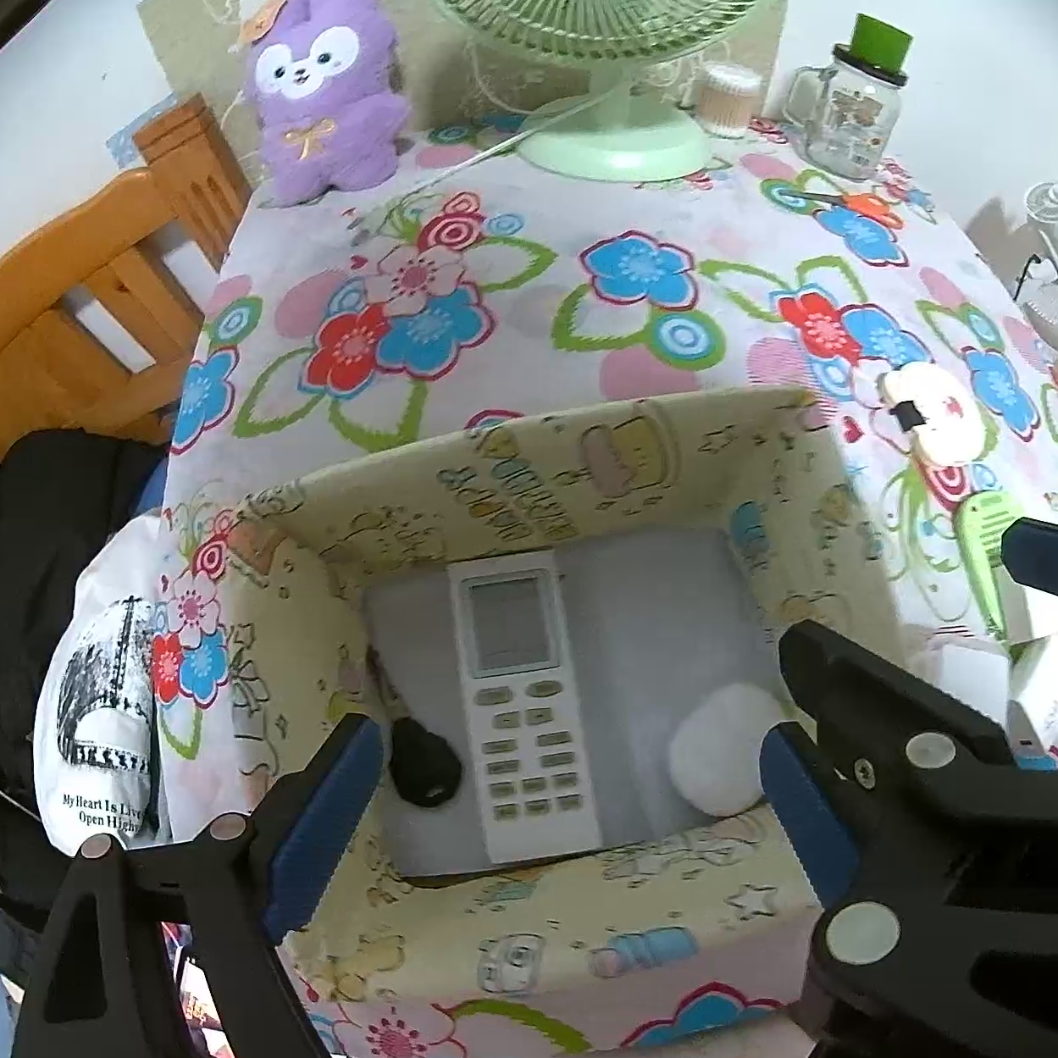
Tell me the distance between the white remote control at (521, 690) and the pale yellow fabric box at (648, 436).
10.3 centimeters
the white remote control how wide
4.3 centimeters
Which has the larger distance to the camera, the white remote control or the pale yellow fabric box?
the white remote control
